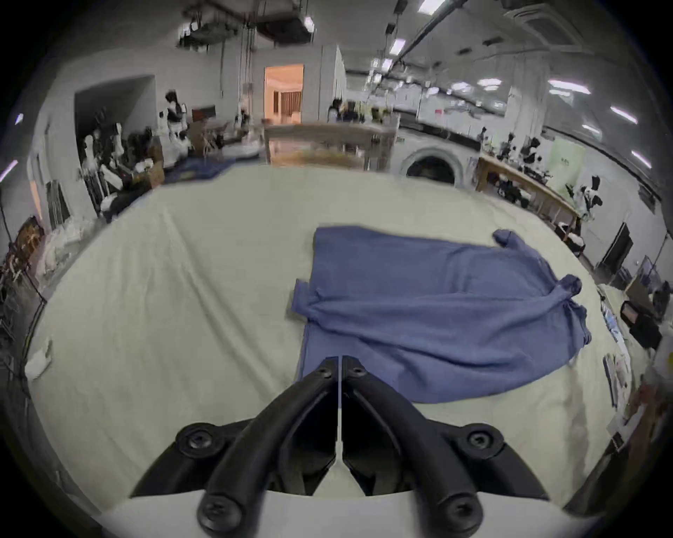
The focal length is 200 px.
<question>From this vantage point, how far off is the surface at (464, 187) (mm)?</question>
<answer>1111 millimetres, roughly.</answer>
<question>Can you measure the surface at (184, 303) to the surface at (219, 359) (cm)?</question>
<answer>About 10.2 centimetres, straight-line.</answer>
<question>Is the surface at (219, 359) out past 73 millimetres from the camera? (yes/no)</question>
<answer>Yes</answer>
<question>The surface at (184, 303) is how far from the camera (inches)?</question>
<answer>Estimated at 8.5 inches.</answer>
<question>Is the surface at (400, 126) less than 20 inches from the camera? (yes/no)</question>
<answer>No</answer>
